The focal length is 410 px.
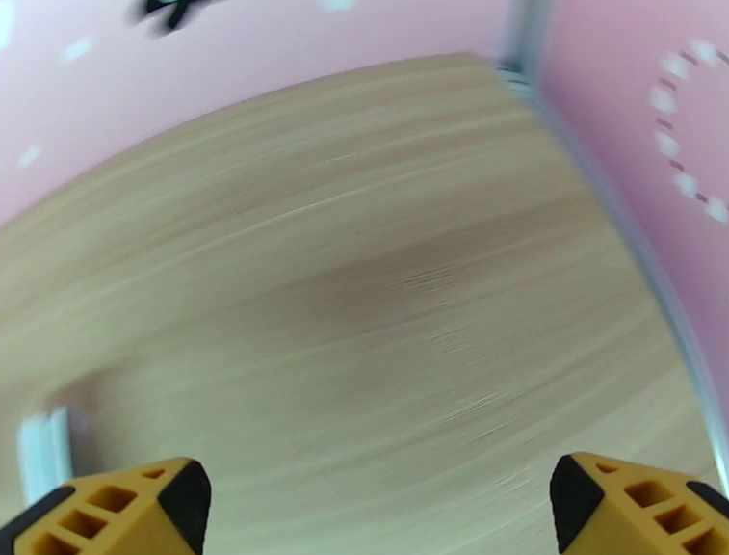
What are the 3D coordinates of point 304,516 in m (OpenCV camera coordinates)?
(-0.042, 0.164, 0.241)

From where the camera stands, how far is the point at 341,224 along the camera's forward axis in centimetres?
34.6

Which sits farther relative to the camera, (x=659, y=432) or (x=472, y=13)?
(x=472, y=13)

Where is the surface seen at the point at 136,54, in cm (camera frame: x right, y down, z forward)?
(-25.4, -24.6, 33.6)

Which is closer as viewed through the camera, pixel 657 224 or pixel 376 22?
pixel 657 224

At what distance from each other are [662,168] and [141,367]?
0.524 metres

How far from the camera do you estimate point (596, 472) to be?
72mm

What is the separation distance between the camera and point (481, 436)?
25.9cm

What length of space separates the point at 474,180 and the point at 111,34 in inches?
16.44

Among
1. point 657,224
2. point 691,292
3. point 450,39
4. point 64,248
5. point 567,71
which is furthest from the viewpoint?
point 450,39

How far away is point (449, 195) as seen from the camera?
0.354 m

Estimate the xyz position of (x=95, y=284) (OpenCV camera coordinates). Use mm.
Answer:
(-271, 6, 338)

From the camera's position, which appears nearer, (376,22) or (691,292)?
(691,292)

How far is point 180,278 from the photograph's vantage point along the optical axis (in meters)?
0.333

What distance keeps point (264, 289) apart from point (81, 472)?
0.245 m

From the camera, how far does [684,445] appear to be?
23.0 cm

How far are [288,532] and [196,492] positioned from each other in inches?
7.67

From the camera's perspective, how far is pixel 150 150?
1.375 ft

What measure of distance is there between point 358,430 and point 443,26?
46.2 centimetres

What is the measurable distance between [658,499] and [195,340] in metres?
0.319

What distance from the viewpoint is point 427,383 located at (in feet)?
0.919

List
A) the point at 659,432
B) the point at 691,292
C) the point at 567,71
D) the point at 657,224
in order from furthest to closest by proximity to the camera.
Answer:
the point at 567,71 > the point at 657,224 > the point at 691,292 > the point at 659,432

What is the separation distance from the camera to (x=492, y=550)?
219 mm
